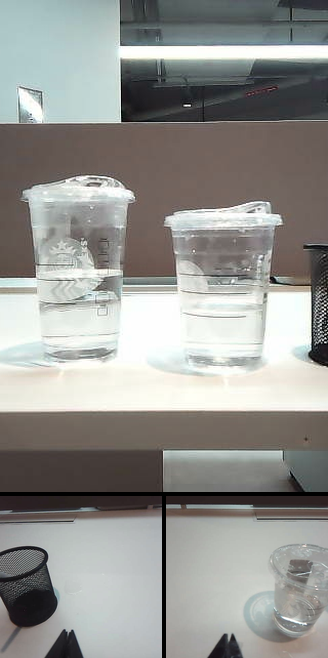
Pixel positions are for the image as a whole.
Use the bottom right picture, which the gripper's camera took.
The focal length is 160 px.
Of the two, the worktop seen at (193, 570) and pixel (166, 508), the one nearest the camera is the worktop seen at (193, 570).
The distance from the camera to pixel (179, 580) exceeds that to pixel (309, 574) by 0.138 m.
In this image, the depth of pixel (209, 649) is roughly 0.212 m.
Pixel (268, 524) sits 0.583 m from the camera.
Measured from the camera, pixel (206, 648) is 0.213 m away.
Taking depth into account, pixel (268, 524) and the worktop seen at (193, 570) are 0.356 m apart.
